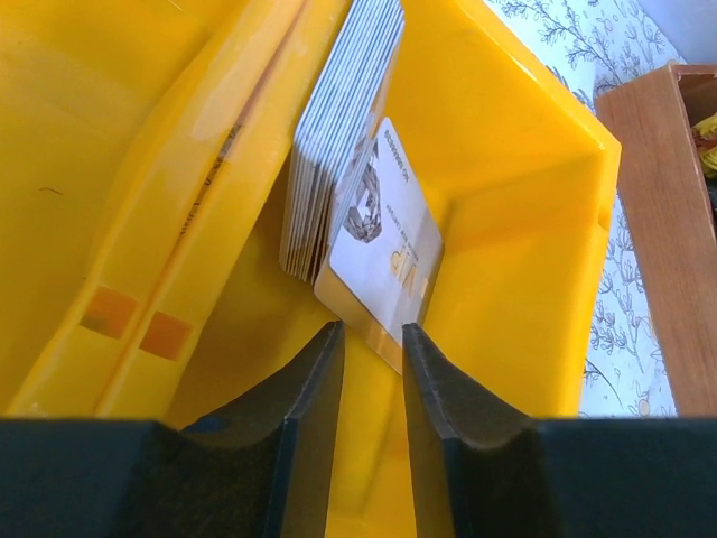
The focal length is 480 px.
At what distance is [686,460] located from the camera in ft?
0.10

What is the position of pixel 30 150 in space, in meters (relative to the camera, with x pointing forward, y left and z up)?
(0.145, 0.096, 0.035)

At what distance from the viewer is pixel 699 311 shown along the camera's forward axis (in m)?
0.28

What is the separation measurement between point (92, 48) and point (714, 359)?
1.159 ft

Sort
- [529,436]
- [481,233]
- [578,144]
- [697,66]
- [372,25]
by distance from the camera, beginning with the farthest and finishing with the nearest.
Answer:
1. [697,66]
2. [481,233]
3. [578,144]
4. [372,25]
5. [529,436]

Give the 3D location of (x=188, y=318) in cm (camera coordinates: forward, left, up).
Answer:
(8.8, 3.0, -0.9)

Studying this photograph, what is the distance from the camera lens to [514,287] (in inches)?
6.88

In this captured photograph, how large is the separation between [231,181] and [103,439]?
0.227 feet

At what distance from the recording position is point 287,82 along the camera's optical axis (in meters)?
0.10

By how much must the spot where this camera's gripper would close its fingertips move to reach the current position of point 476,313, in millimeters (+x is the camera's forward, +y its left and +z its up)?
(36, -41, 3)

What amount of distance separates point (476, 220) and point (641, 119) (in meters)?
0.16

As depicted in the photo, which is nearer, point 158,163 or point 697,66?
point 158,163

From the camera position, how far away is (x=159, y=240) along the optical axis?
88 millimetres

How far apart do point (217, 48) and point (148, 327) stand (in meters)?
0.06

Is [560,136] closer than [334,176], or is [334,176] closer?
[334,176]

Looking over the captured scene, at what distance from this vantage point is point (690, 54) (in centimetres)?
42.4

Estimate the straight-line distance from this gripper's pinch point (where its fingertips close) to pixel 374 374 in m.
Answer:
0.05

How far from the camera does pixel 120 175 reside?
156 millimetres

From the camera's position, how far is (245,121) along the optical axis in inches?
3.90

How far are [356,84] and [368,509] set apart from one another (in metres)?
0.15

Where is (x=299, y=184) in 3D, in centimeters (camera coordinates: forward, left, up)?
(11.4, 1.4, 2.0)

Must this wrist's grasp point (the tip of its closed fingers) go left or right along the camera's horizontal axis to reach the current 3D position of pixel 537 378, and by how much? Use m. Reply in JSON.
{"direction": "right", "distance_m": 0.052}

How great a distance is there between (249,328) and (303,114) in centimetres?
9.0

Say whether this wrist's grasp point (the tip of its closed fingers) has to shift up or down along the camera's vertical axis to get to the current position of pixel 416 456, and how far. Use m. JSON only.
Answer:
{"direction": "down", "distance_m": 0.021}

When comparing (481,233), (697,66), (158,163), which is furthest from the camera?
(697,66)

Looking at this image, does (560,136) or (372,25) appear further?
(560,136)

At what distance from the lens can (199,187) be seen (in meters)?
0.10
